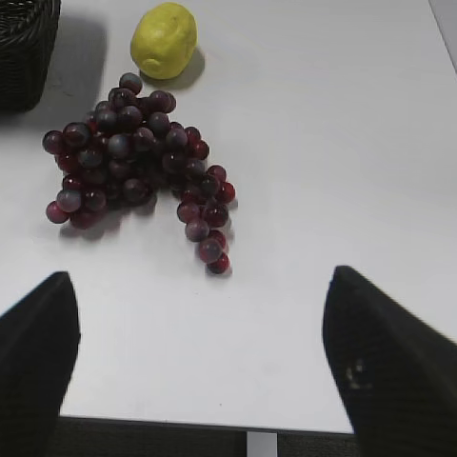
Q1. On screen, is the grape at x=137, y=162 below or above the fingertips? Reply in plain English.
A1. The grape at x=137, y=162 appears above the fingertips in the image.

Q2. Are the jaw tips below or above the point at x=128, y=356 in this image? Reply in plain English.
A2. In the image, the jaw tips are above the point at x=128, y=356.

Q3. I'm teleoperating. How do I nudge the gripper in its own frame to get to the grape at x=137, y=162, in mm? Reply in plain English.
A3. The gripper should go 54 mm to the left, 56 mm down and 290 mm forward.

